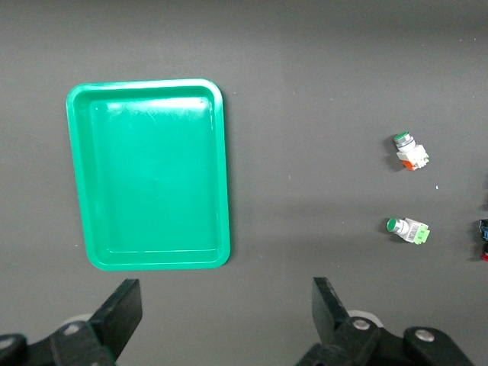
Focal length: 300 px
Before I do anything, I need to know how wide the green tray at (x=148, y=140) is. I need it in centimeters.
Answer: I'd estimate 26.1 cm.
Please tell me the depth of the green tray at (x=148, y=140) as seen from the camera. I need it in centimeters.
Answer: I'd say 52.7 cm.
